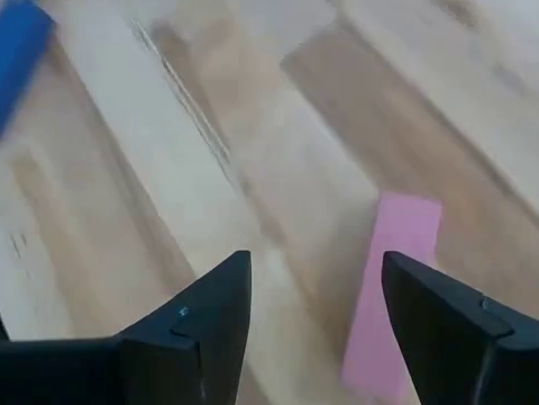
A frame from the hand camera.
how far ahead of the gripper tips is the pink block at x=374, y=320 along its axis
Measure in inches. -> Still 0.9 inches.
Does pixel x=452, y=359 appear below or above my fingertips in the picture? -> Pixel x=452, y=359 appears below the fingertips in the picture.
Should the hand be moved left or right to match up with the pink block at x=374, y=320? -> Going by the photo, right.
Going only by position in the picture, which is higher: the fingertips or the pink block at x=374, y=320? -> In the picture, the fingertips appear higher than the pink block at x=374, y=320.
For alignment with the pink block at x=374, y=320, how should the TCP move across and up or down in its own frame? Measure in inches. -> You'd move 0.9 inches to the right and 1.5 inches down.
